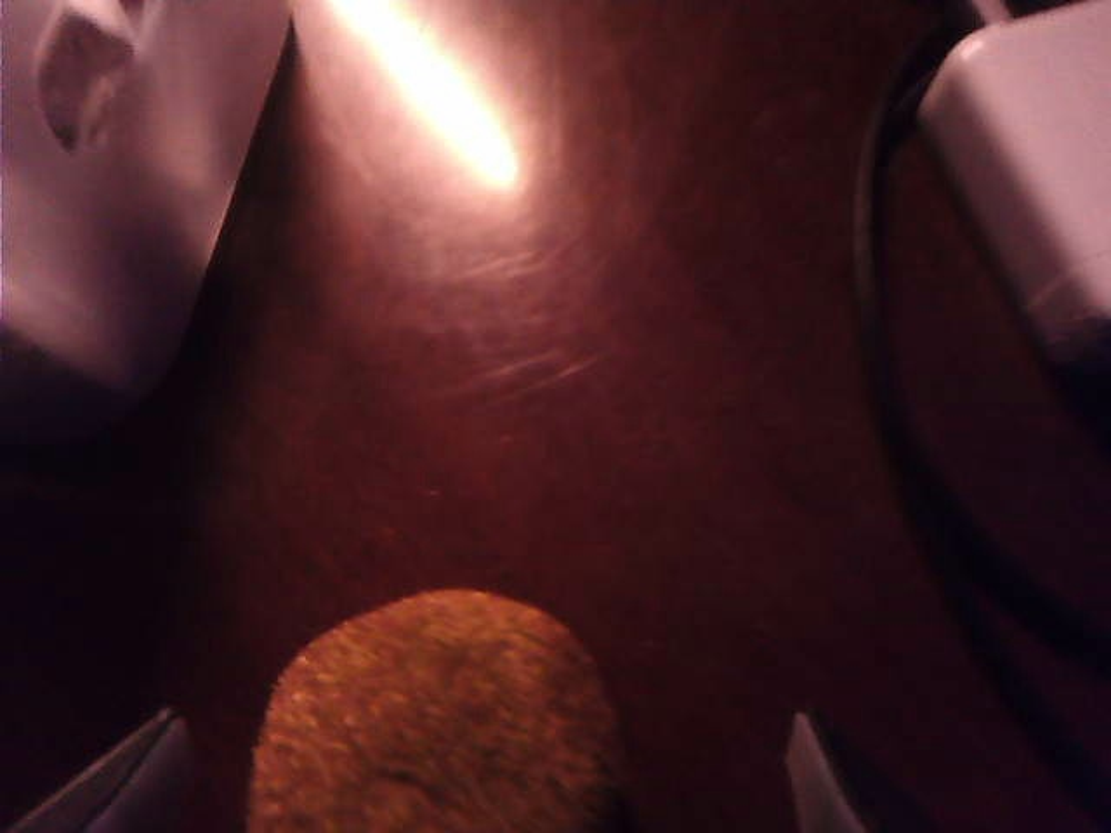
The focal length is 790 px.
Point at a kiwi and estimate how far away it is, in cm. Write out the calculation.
Pixel: (434, 721)
Endpoints: (266, 711), (611, 711)
Apparent span = 611 - 266 = 345 px
Actual span ≈ 5.2 cm
Depth = focal length × actual span / apparent span = 790 × 5.2 / 345 = 11.9 cm
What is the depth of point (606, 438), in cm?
17.7
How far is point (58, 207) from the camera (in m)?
0.138
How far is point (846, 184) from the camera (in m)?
0.197
